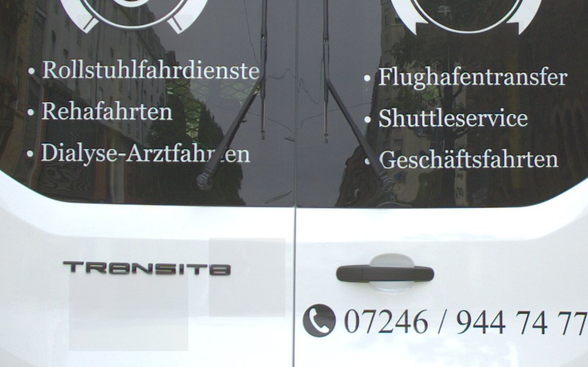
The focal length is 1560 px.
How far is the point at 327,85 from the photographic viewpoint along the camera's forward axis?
154 inches

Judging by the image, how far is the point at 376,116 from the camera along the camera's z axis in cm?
381

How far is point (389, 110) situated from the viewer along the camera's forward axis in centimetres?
379

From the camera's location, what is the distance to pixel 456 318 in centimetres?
374

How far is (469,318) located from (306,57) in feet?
2.42

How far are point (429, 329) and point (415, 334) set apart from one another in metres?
0.04

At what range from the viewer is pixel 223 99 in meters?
3.76

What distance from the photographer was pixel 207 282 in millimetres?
3762

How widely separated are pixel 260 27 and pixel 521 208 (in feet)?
2.55

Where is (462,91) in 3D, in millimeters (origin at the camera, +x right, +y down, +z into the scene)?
(414, -224, 3818)

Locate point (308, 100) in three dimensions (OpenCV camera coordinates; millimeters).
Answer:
(34, -199, 3730)

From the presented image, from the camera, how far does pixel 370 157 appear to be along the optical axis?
382 centimetres

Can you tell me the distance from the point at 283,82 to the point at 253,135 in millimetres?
160

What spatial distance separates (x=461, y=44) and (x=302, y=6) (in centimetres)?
41

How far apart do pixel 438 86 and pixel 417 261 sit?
1.55 feet

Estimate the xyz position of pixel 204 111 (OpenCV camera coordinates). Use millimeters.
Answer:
(-221, -177, 3844)

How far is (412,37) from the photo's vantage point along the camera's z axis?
12.6ft

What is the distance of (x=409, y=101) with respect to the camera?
3749mm
